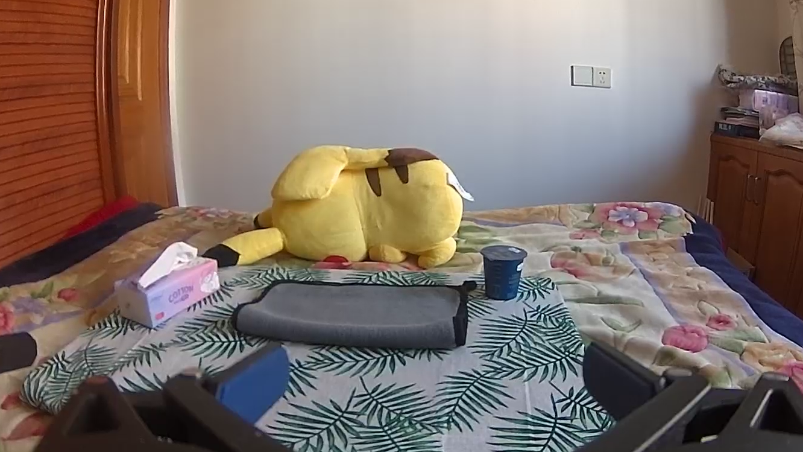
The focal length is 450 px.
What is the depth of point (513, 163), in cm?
175.8
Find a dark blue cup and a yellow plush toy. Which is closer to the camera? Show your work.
Dark blue cup: at (501, 260), depth ≈ 60.8 cm
Yellow plush toy: at (383, 206), depth ≈ 81.2 cm
Comparison: 60.8 < 81.2
Answer: dark blue cup
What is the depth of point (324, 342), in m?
0.497
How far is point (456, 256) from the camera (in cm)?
86.0
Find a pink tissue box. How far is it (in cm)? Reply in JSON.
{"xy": [149, 306], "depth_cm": 49.4}
